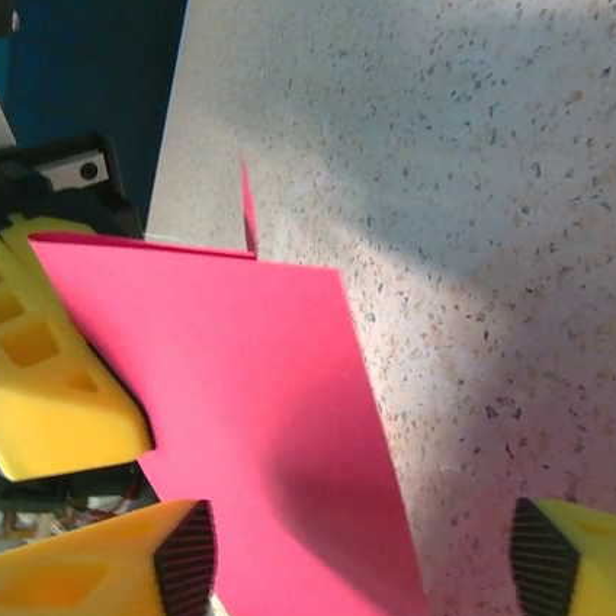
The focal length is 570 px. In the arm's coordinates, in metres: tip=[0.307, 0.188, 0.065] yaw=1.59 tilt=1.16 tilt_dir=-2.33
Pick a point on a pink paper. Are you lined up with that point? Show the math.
Pink paper: at (234, 346)
Spot straight below the gripper: (363, 528)
Error right in the image ≈ 0.002 m
Error up in the image ≈ 0.028 m
Image right, in the arm's axes = (cos(yaw), sin(yaw)) = (cos(1.59), sin(1.59)) = (-0.019, 1.000)
Image up, in the arm's axes = (-sin(yaw), cos(yaw)) = (-1.000, -0.019)
Move = error right × image right + error up × image up = 0.002 × (-0.019, 1.000) + 0.028 × (-1.000, -0.019) = (-0.028, 0.001) m
Target = tip + move = (0.307, 0.188) + (-0.028, 0.001) = (0.279, 0.189) m
Distance to move = √((-0.028)² + 0.001²) = 0.028 m
Lined up (within 0.02 m)? 0.028 ≥ 0.02, so no
